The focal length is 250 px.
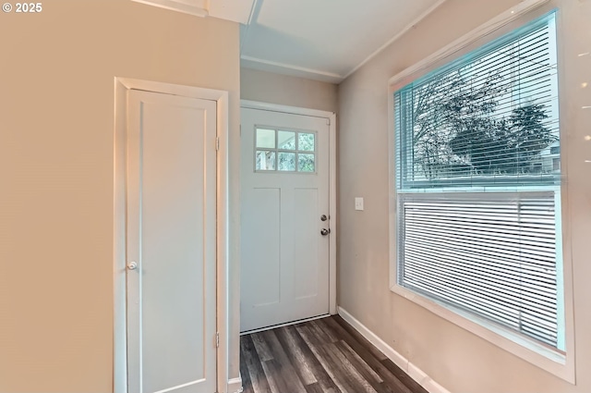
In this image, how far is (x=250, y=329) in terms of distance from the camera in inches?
94.3

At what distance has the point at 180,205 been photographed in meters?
1.56

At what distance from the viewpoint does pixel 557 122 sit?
1.11 metres

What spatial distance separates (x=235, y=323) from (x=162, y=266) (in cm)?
63

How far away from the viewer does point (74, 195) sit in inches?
54.8

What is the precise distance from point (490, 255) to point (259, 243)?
1790 millimetres

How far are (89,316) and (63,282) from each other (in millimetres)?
237

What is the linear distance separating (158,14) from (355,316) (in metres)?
2.89

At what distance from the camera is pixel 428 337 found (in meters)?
1.68

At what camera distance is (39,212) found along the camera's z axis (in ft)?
4.42

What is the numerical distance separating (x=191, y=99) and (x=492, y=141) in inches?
70.4

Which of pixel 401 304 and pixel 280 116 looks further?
pixel 280 116

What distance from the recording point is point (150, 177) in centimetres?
150

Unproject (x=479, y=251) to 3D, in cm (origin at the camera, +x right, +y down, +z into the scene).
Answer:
(105, 31, 142)

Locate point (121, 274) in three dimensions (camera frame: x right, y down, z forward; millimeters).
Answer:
(-1009, 450, 1438)

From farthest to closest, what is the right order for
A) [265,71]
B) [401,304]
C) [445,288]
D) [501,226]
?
1. [265,71]
2. [401,304]
3. [445,288]
4. [501,226]

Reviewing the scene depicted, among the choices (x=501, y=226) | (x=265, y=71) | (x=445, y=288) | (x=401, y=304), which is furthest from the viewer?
(x=265, y=71)

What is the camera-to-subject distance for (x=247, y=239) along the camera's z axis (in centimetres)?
240

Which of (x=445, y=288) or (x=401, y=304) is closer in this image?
(x=445, y=288)

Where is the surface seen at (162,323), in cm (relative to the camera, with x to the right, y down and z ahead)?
(-81, 78, 152)

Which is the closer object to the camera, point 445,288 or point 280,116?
point 445,288

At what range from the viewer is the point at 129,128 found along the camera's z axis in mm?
1456

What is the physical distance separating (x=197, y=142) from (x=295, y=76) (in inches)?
57.7
